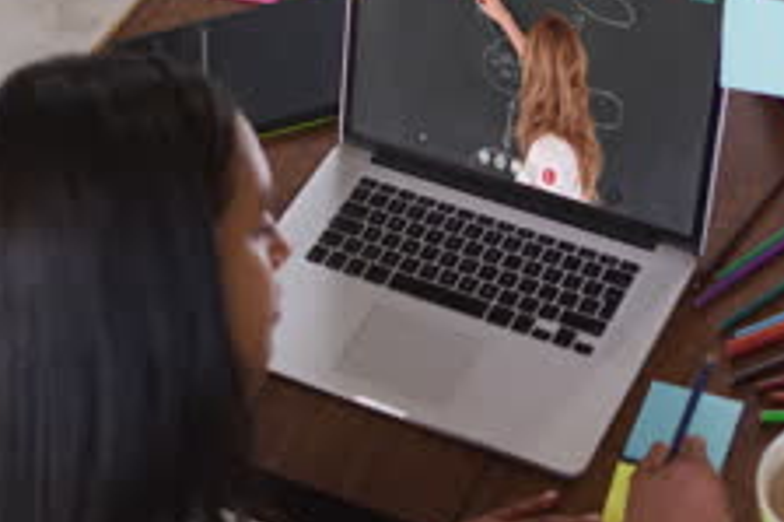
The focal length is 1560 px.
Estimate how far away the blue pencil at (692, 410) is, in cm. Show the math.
Edges: (713, 356), (671, 456)
Actual size across the view: about 8.2 cm
Size in pixels = sqrt((713 - 671)^2 + (456 - 356)^2) = 108 px
Depth = focal length * actual size / size in pixels = 1560 * 8.2 / 108 = 118.4 cm
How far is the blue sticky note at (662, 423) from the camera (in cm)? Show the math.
Edges: (635, 417), (733, 442)
Actual size across the view: about 7.8 cm
Size in pixels = sqrt((733 - 635)^2 + (442 - 417)^2) = 101 px
Depth = focal length * actual size / size in pixels = 1560 * 7.8 / 101 = 120.5 cm
